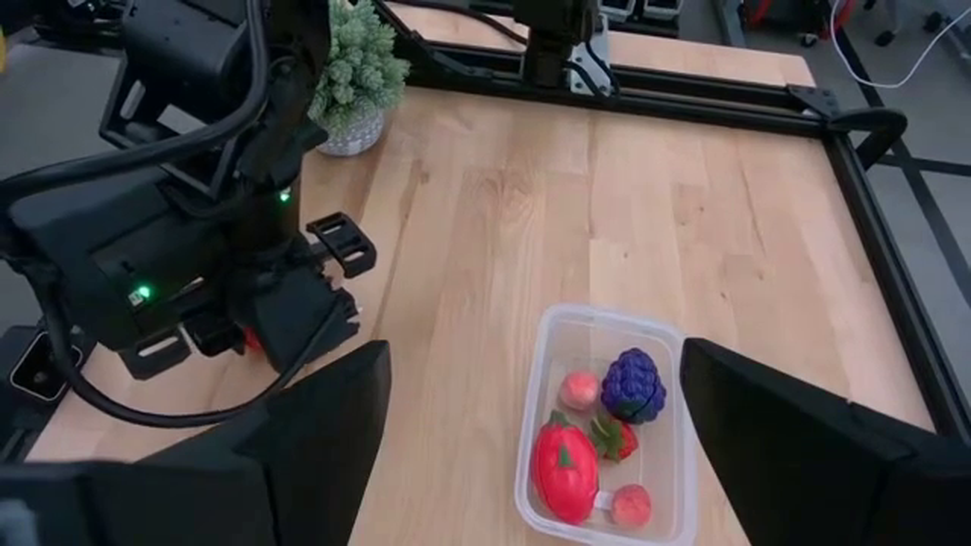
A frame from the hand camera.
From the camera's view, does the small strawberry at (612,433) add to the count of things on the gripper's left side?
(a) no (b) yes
a
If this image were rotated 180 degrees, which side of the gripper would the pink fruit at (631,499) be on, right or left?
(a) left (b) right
a
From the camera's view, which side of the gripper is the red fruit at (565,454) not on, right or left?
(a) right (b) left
b
